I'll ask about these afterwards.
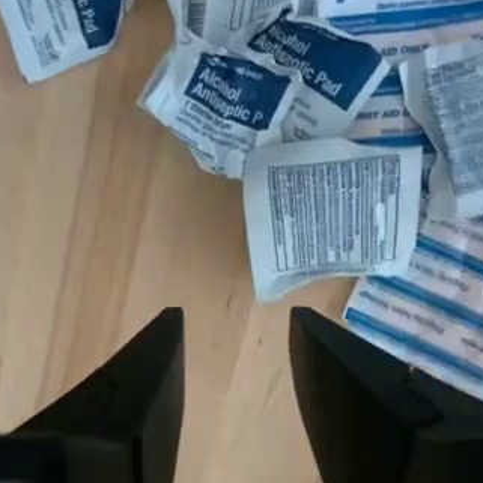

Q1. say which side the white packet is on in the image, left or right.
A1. right

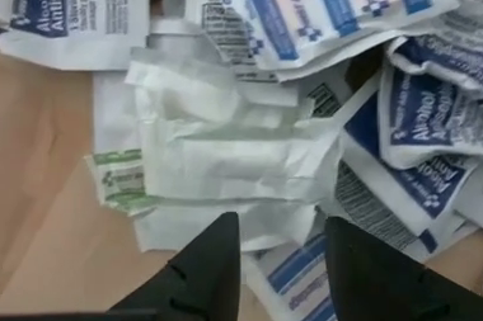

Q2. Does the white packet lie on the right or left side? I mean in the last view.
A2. left

